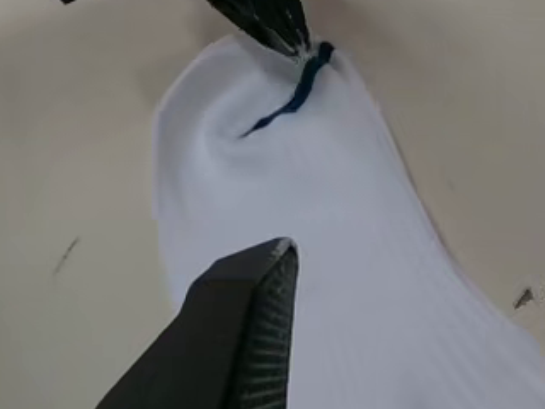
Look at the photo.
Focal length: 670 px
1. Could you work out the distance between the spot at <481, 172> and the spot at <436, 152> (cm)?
~1.8 centimeters.
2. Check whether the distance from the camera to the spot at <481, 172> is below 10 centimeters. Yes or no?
No.
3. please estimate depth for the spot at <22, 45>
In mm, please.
~354 millimeters.
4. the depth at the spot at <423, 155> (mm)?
~224 millimeters.
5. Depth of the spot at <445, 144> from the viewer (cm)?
~22.6 centimeters.
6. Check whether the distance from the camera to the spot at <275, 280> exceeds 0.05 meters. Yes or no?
Yes.
